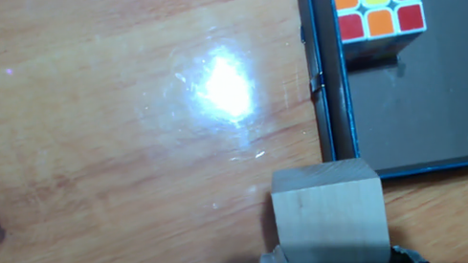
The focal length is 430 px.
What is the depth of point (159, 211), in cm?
30.8
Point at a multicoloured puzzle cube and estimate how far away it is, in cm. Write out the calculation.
Pixel: (381, 13)
Opposite edges: (340, 27), (423, 12)
Apparent span = √((423 - 340)² + (27 - 12)²) = 84 px
Actual span ≈ 5.1 cm
Distance = focal length · actual span / apparent span = 430 · 5.1 / 84 = 26.1 cm
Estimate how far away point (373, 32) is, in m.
0.260
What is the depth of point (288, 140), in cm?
31.7
